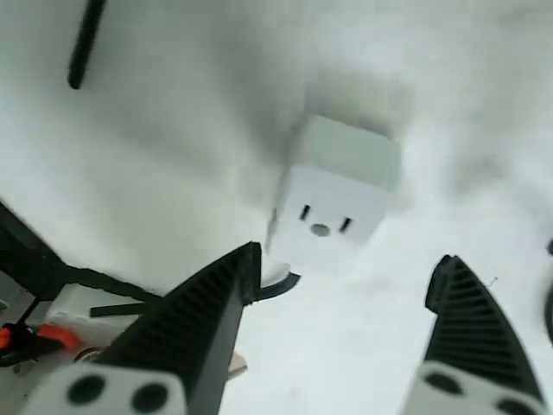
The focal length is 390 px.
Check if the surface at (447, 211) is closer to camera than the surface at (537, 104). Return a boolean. false
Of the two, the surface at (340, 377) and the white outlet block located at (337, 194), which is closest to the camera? white outlet block located at (337, 194)
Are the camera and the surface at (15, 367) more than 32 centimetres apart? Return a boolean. false
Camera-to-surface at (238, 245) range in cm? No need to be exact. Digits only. 16
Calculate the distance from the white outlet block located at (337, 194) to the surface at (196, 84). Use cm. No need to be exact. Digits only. 5
